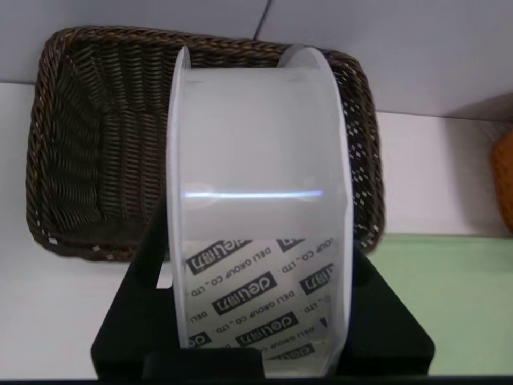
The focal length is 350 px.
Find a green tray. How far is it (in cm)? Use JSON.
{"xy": [470, 284], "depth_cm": 40.2}
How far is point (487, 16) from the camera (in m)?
0.29
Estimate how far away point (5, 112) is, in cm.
38.2
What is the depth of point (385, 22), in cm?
30.2
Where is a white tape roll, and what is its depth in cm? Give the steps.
Position in the image: (261, 206)
Edges: (168, 212), (351, 212)
Apparent size = 351 - 168 = 183 px
Real size: about 3.7 cm
Depth = focal length * real size / apparent size = 350 * 3.7 / 183 = 7.1 cm
